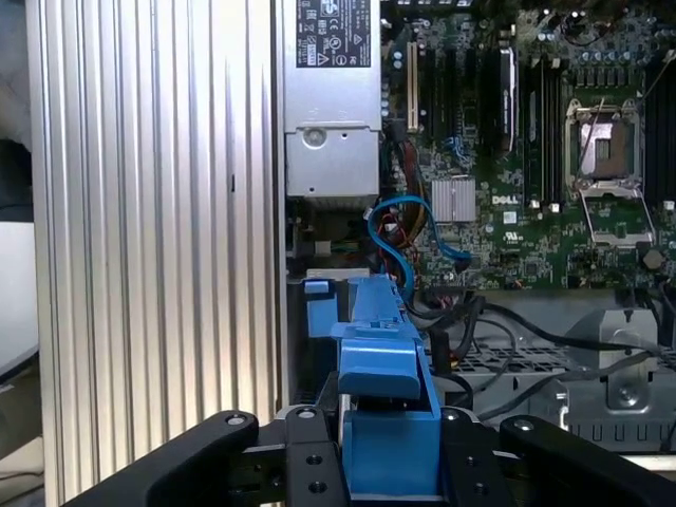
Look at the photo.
**How far does the disk near (386, 364) lie from the point of view of this shot?**
108 mm

**Let me know the depth of the point at (580, 85).**
416 mm

**distance from camera to the point at (504, 238)?**
427 mm

**Determine the additional camera distance of the point at (274, 363) over the point at (364, 265).**
63 mm

**Estimate depth: the point at (193, 266).**
442 mm

**Would you say the point at (380, 364) is behind the point at (39, 410), depth-wise, from the camera's view? True or false?**
false

